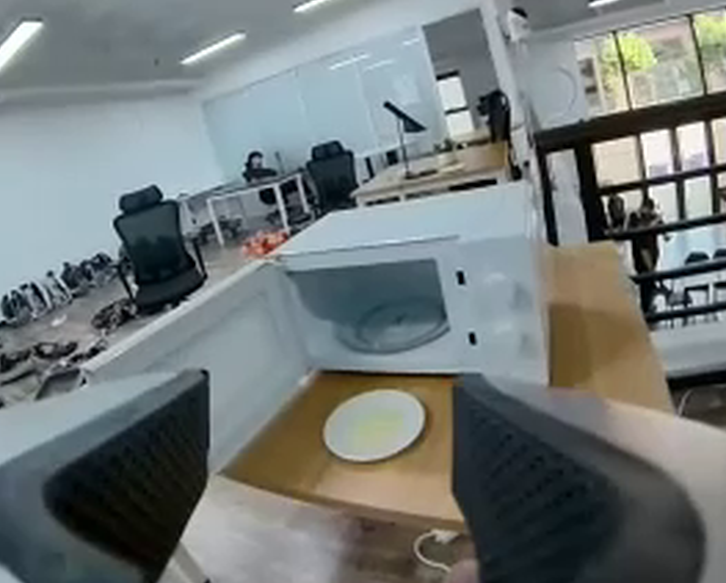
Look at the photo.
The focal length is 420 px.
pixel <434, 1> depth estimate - 4538mm
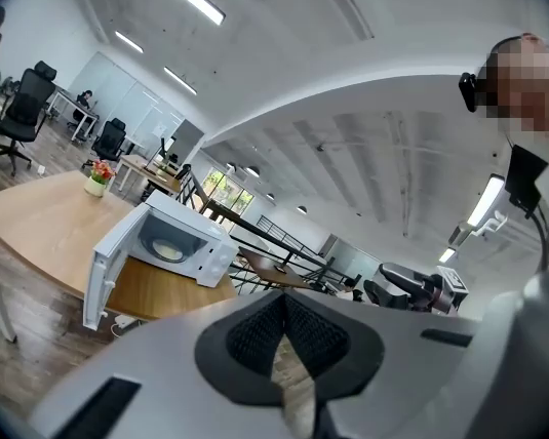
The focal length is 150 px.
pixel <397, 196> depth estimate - 3312mm
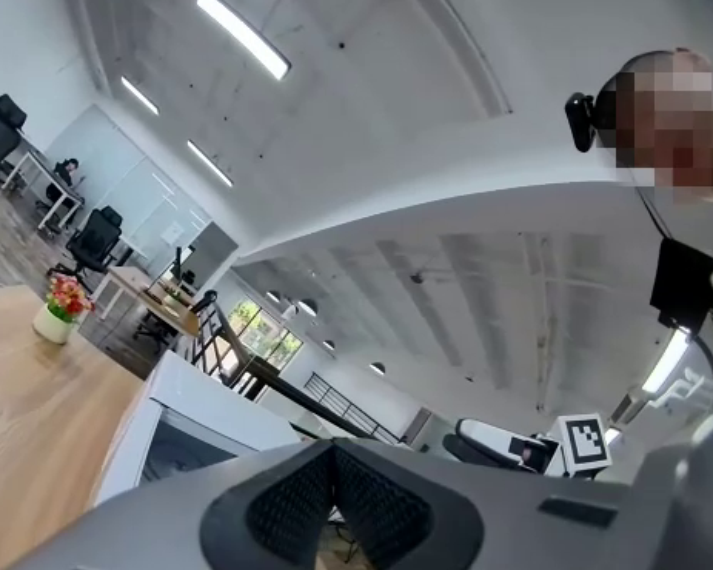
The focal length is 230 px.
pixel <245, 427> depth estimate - 413mm
